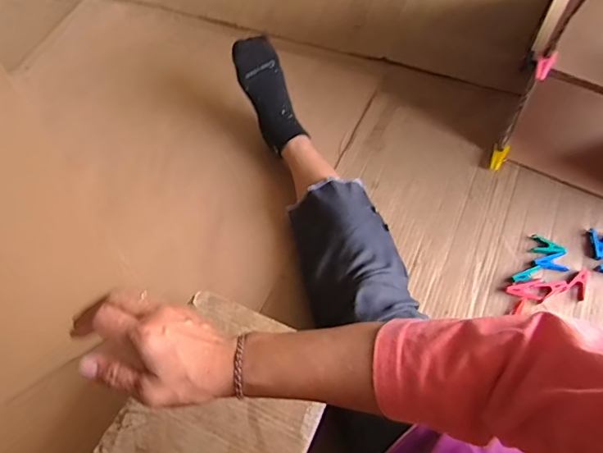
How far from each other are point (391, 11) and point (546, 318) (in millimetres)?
881

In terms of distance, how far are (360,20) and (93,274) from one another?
755 millimetres

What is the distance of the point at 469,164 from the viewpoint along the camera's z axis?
0.822 metres

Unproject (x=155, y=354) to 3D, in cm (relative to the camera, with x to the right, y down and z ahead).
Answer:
(-10.5, 9.2, 33.7)

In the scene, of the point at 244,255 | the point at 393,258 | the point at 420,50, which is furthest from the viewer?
the point at 420,50

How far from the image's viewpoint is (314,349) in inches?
13.87

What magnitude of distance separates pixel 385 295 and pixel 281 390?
279 millimetres

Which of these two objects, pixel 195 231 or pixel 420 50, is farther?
pixel 420 50

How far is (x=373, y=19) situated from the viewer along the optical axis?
101.9 cm

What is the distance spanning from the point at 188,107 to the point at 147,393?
65.9 cm

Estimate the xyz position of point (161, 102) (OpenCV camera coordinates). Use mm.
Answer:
(-269, -239, 897)

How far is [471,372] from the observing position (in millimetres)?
313

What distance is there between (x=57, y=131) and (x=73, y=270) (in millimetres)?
295

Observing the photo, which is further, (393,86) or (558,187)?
(393,86)

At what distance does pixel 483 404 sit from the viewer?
31.5 cm

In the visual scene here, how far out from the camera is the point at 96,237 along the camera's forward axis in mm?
769

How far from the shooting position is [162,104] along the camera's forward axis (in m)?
0.895

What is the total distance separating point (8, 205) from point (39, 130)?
16.1 centimetres

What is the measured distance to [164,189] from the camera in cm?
82.1

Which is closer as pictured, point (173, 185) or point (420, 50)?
point (173, 185)

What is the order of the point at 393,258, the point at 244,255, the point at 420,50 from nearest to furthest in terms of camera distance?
the point at 393,258 < the point at 244,255 < the point at 420,50

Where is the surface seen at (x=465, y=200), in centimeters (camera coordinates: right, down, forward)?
(27.7, -4.4, 78.7)

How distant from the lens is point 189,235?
0.783 metres
